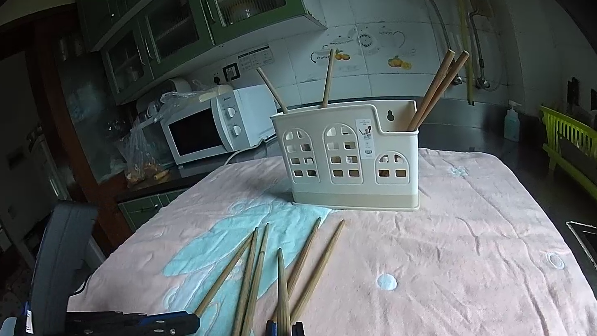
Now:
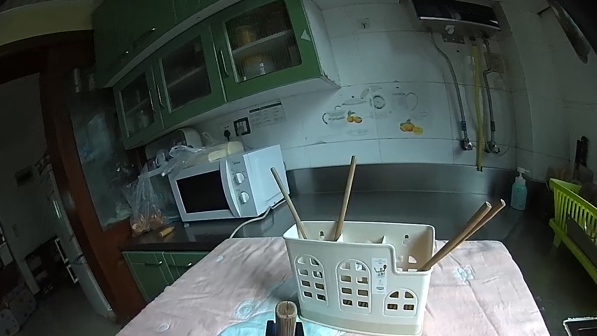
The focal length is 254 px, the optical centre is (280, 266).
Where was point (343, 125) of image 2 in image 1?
[331, 63]
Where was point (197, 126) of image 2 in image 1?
[187, 76]
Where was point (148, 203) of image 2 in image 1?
[141, 152]
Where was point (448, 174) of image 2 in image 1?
[440, 107]
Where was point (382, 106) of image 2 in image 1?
[370, 43]
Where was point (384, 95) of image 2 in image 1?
[371, 34]
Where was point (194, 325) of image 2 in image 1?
[187, 226]
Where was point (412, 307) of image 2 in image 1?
[404, 173]
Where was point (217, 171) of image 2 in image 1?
[208, 109]
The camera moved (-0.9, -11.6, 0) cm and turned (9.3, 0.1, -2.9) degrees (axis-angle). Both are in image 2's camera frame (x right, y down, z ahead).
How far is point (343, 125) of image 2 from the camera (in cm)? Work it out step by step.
Same point in image 1: (331, 63)
Lens distortion: too large to triangulate
Depth ≈ 95.1 cm
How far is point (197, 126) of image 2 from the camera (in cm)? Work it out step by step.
Same point in image 1: (187, 76)
Lens distortion: too large to triangulate
Depth ≈ 119.1 cm
